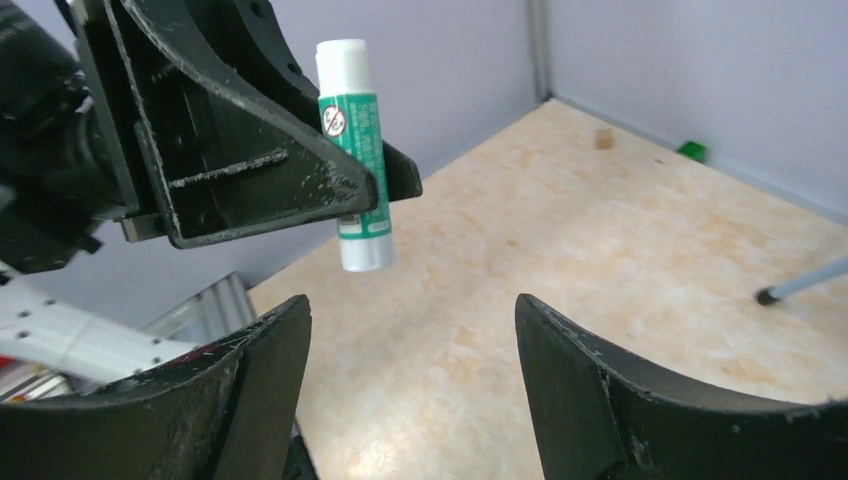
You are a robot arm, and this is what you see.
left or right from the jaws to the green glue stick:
left
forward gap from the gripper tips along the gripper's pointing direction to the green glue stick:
0.043m
